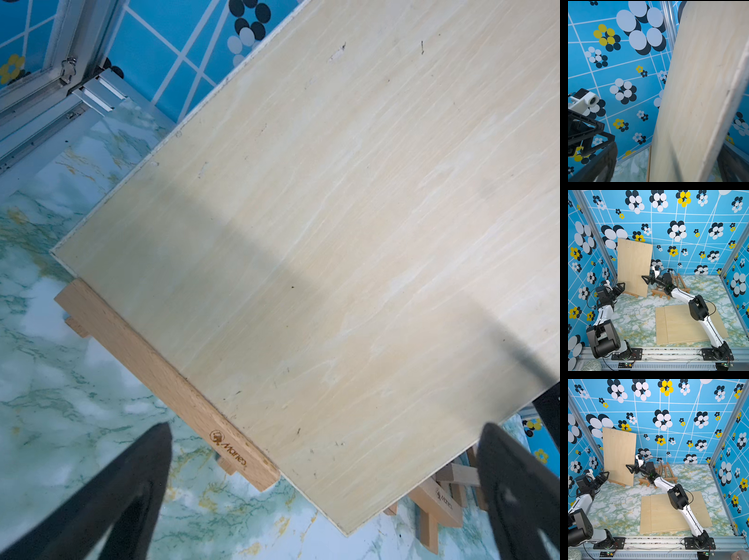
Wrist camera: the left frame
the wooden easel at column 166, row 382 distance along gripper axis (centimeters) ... 9.7
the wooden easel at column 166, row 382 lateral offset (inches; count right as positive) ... -4.2
